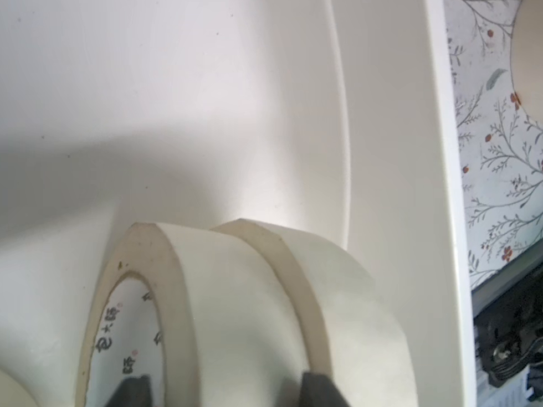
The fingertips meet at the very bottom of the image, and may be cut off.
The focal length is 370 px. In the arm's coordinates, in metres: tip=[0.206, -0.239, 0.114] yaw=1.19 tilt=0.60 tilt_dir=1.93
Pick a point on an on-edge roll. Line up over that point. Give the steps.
On-edge roll: at (204, 330)
Going straight down, the gripper lands at: (220, 394)
Offset right in the picture ≈ -0.008 m
Offset up in the picture ≈ 0.020 m
Picture right, in the arm's axes = (cos(yaw), sin(yaw)) = (cos(1.19), sin(1.19)) = (0.372, 0.928)
Picture up, in the arm's axes = (-sin(yaw), cos(yaw)) = (-0.928, 0.372)
Move = offset right × picture right + offset up × picture up = -0.008 × (0.372, 0.928) + 0.020 × (-0.928, 0.372) = (-0.022, 0.000) m
Target = tip + move = (0.206, -0.239) + (-0.022, 0.000) = (0.184, -0.239) m
Length of the move = √((-0.022)² + 0.000²) = 0.022 m
Lined up before the move (within 0.02 m)? 0.022 ≥ 0.02, so no
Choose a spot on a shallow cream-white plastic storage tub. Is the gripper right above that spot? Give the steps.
Shallow cream-white plastic storage tub: at (11, 53)
Going straight down, the gripper lands at: (220, 394)
Offset right in the picture ≈ -0.047 m
Offset up in the picture ≈ 0.095 m
Picture right, in the arm's axes = (cos(yaw), sin(yaw)) = (cos(1.19), sin(1.19)) = (0.372, 0.928)
Picture up, in the arm's axes = (-sin(yaw), cos(yaw)) = (-0.928, 0.372)
Move = offset right × picture right + offset up × picture up = -0.047 × (0.372, 0.928) + 0.095 × (-0.928, 0.372) = (-0.106, -0.008) m
Target = tip + move = (0.206, -0.239) + (-0.106, -0.008) = (0.100, -0.247) m
Length of the move = √((-0.106)² + (-0.008)²) = 0.106 m
Lined up (within 0.02 m)? 0.106 ≥ 0.02, so no
